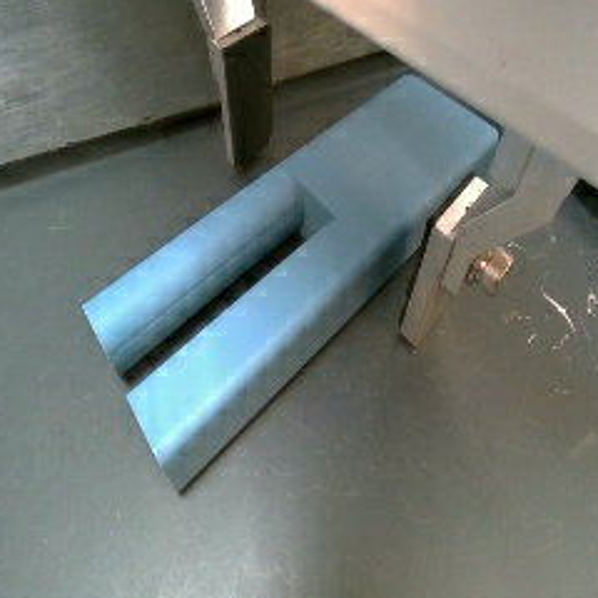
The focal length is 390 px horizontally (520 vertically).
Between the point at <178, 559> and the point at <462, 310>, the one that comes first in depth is the point at <178, 559>.
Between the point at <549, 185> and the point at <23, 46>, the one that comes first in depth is the point at <549, 185>.
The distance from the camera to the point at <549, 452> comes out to 0.112 metres.
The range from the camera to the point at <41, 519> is 0.104 metres.
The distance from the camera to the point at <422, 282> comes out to 0.118 metres.
